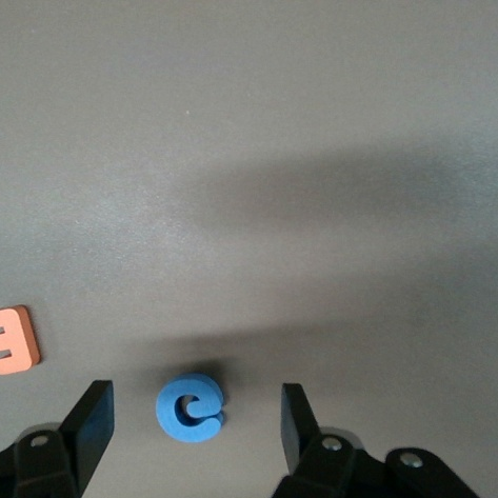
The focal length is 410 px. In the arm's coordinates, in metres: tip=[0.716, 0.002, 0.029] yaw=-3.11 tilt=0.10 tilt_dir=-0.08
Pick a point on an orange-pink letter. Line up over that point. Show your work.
Orange-pink letter: at (16, 339)
Going straight down, the gripper lands at: (205, 387)
Gap right in the image ≈ -0.092 m
Gap up in the image ≈ 0.022 m
Image right, in the arm's axes = (cos(yaw), sin(yaw)) = (cos(-3.11), sin(-3.11)) = (-1.000, -0.032)
Image up, in the arm's axes = (-sin(yaw), cos(yaw)) = (0.032, -1.000)
Move = gap right * image right + gap up * image up = -0.092 * (-1.000, -0.032) + 0.022 * (0.032, -1.000) = (0.093, -0.019) m
New position = tip + move = (0.716, 0.002) + (0.093, -0.019) = (0.809, -0.017) m
Length of the move = sqrt(0.093^2 + (-0.019)^2) = 0.095 m
Lined up before moving (within 0.02 m)? 0.095 >= 0.02, so no
